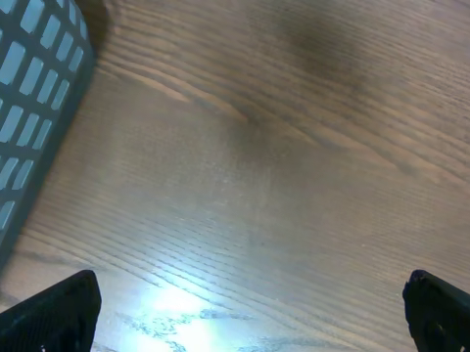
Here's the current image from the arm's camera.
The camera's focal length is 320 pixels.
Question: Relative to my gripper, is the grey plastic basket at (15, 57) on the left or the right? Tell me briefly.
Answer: Left, as far as I can tell.

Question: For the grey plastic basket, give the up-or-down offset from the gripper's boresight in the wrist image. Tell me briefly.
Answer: Go 5.3 cm up.

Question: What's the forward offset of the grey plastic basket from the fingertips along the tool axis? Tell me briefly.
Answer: Looks like 14.0 cm.

